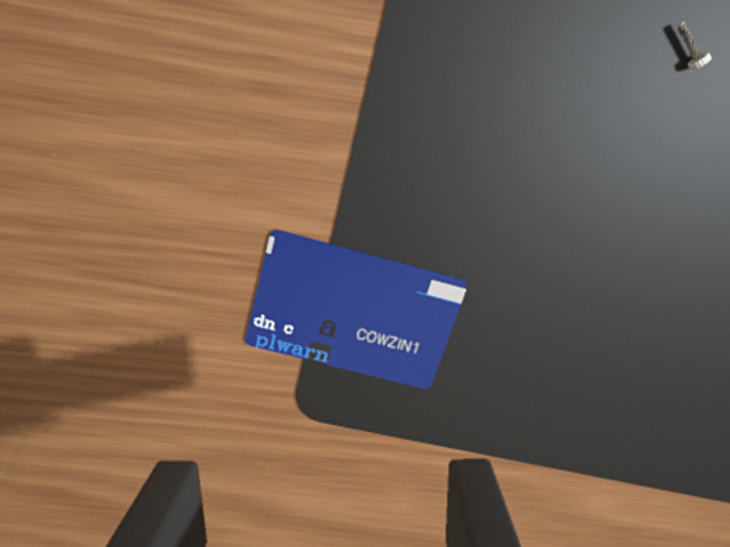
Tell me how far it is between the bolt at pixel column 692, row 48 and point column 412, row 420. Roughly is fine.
19 cm

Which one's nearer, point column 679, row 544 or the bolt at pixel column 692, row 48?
the bolt at pixel column 692, row 48

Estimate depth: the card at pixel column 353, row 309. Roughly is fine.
22 cm

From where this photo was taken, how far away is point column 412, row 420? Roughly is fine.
24 cm

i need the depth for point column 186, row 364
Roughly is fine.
23 cm

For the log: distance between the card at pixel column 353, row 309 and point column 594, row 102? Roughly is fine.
13 cm

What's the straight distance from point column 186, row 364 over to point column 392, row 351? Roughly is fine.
9 cm

